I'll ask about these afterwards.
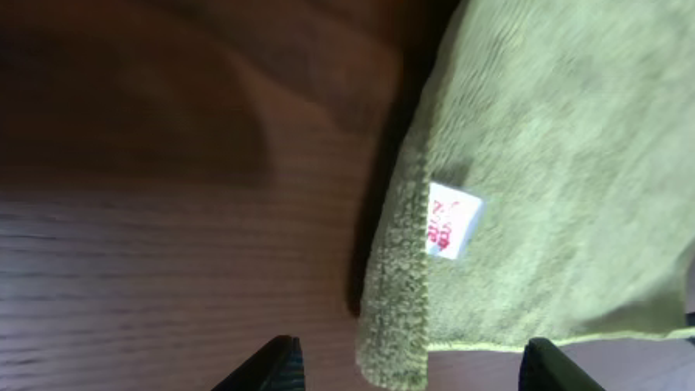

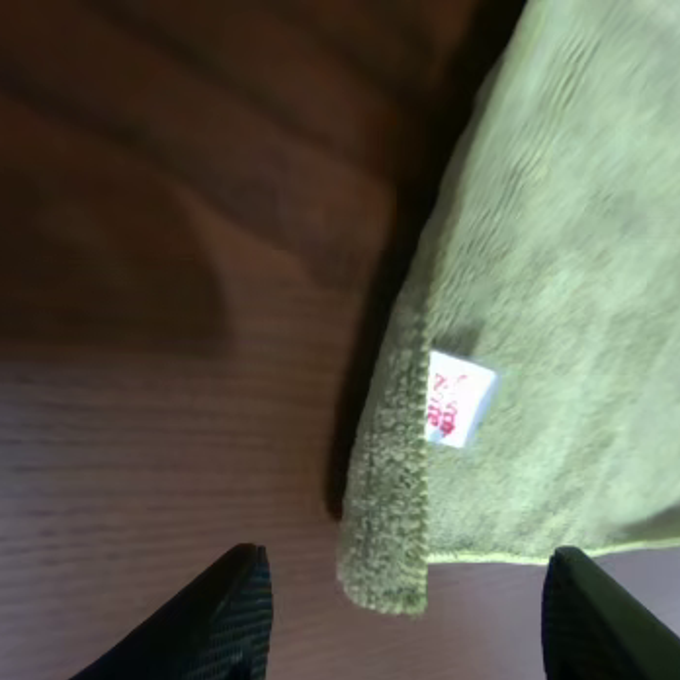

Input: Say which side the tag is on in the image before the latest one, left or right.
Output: right
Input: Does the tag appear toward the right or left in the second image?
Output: right
